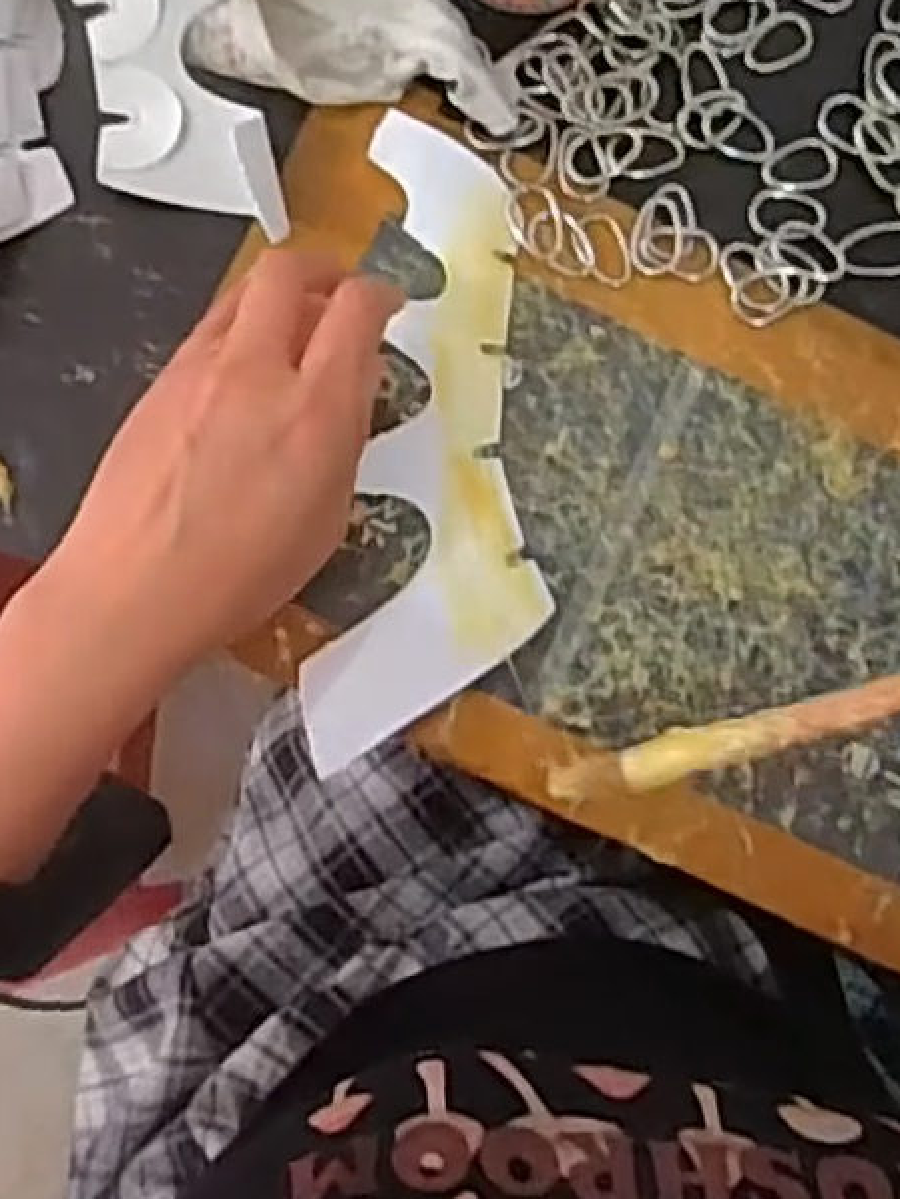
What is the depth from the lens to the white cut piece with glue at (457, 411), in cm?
45.0
